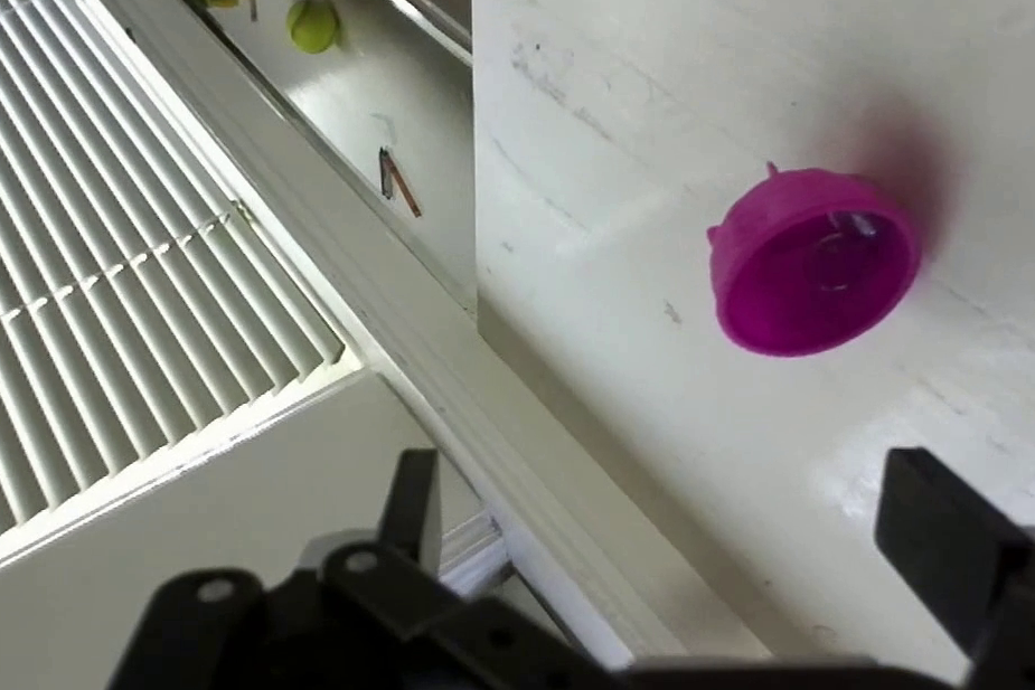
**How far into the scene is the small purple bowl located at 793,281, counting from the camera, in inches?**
Around 10.3 inches.

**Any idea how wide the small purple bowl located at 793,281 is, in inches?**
Around 2.3 inches.

